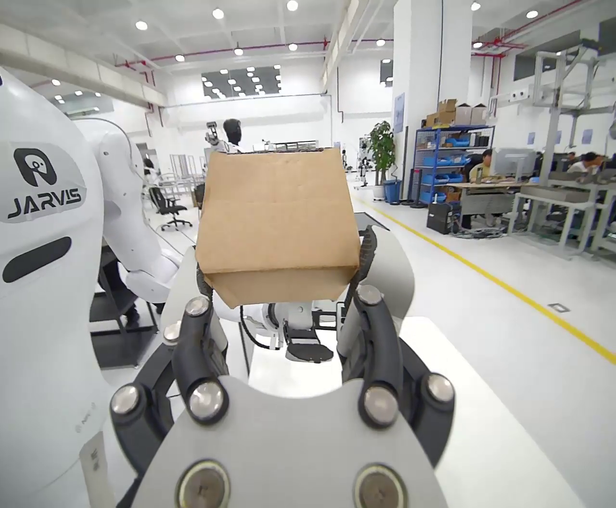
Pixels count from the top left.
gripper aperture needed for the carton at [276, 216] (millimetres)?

76

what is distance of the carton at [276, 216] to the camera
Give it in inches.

4.5

